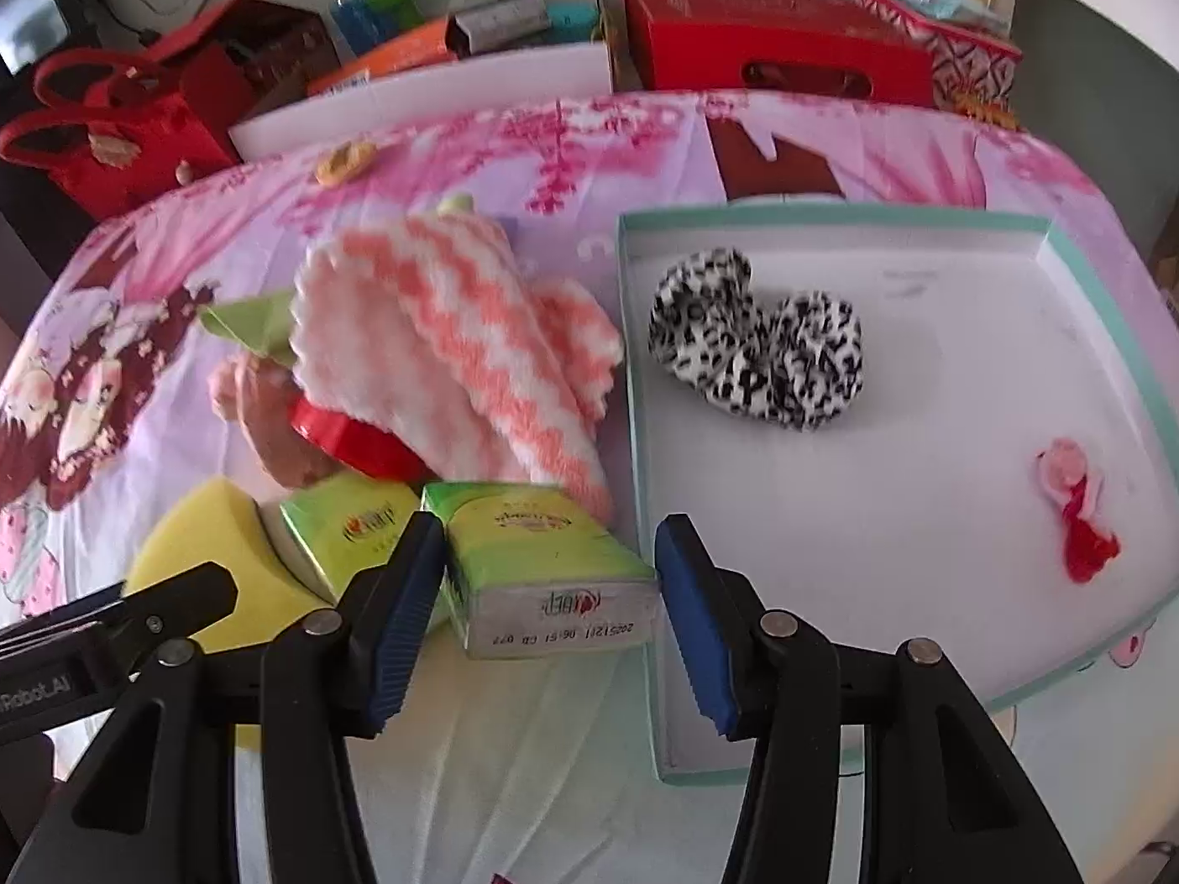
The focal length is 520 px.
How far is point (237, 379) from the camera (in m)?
0.179
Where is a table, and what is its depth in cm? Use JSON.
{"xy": [914, 149], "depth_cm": 29.0}
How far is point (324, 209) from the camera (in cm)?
34.4
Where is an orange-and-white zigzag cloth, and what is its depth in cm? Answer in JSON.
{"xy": [452, 334], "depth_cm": 17.1}
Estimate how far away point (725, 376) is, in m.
0.179
